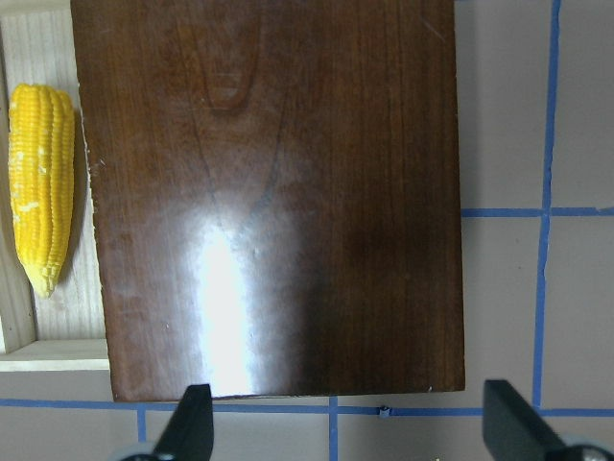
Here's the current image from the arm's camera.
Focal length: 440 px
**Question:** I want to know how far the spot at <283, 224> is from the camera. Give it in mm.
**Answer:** Depth: 311 mm.

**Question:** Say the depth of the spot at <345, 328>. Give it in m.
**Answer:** It's roughly 0.32 m from the lens.

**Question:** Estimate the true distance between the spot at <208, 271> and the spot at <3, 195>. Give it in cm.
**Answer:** They're about 23 cm apart.

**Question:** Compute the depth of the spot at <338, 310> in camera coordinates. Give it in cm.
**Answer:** Close to 32 cm.

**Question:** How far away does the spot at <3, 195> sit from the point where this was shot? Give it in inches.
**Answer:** It's 16 in away.

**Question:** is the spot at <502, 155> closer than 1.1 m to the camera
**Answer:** yes

